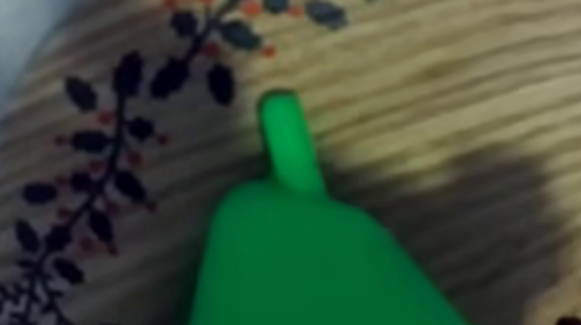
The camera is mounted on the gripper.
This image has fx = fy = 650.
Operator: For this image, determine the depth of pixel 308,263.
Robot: Looks like 105 millimeters.
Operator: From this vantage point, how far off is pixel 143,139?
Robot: Looks like 129 millimeters.
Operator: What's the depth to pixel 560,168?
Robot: I'd say 144 millimeters.
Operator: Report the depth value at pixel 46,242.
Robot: Estimated at 135 millimeters.
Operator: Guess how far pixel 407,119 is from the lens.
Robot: I'd say 136 millimeters.
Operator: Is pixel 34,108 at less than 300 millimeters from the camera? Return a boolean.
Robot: True
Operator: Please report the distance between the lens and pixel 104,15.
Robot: About 119 millimeters.
